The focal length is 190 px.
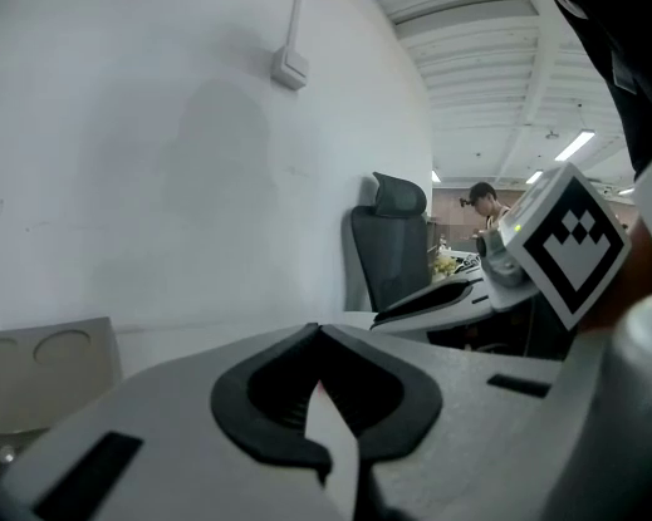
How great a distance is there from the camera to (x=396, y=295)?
785 mm

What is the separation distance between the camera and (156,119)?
18.1 centimetres

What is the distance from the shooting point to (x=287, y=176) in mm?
408

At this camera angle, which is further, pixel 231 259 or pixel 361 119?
pixel 361 119

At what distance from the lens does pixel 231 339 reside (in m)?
0.297

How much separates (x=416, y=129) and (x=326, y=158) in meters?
1.011

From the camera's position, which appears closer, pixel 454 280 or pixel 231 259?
pixel 454 280

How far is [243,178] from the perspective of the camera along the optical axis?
0.329 m

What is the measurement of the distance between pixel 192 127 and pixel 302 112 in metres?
0.276

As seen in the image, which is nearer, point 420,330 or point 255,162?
point 420,330

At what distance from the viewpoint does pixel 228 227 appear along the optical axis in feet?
1.083

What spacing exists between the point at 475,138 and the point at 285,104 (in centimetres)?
290.7

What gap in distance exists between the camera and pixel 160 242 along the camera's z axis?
0.792ft

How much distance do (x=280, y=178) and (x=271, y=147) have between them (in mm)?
73

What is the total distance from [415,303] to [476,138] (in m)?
3.087

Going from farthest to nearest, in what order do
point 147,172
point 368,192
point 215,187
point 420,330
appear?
point 368,192 > point 215,187 > point 147,172 > point 420,330

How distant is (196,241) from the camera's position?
0.289m

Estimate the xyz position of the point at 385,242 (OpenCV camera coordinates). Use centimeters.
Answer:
(22.3, -6.4, 69.8)

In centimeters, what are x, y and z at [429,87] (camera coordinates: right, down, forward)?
(99.2, -157.8, 122.4)

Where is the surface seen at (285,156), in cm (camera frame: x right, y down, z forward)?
(-9.2, -24.0, 39.1)

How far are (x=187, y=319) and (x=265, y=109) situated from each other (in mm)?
451

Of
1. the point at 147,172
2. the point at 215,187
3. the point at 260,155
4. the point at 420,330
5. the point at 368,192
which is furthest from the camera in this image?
the point at 368,192

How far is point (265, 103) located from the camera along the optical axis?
1.027 ft
